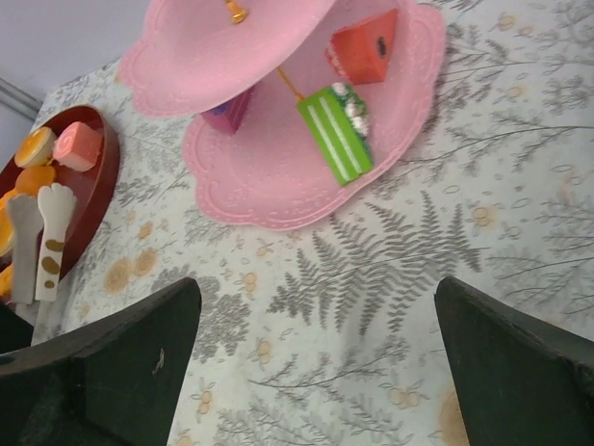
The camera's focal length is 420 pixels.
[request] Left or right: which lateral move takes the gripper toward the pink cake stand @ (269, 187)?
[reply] left
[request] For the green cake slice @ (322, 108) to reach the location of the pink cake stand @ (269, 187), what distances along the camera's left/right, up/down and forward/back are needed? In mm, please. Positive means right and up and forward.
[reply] [-47, -52, +56]
